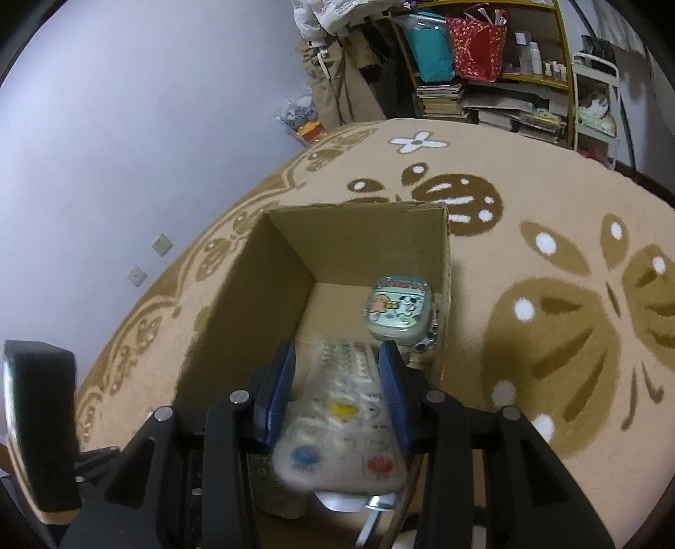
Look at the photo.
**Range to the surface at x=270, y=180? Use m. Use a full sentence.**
The surface at x=270, y=180 has a depth from the camera of 0.531 meters.

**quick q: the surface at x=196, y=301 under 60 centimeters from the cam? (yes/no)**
yes

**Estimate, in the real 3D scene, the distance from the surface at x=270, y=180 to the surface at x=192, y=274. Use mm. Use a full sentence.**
The segment joining the surface at x=270, y=180 and the surface at x=192, y=274 has a length of 265 millimeters.

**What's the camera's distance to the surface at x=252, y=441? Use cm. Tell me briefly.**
The depth of the surface at x=252, y=441 is 6.5 centimeters.

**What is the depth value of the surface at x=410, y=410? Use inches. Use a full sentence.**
The distance between the lens and the surface at x=410, y=410 is 2.9 inches.

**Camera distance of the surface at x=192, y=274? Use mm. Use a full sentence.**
The camera is separated from the surface at x=192, y=274 by 416 millimeters.

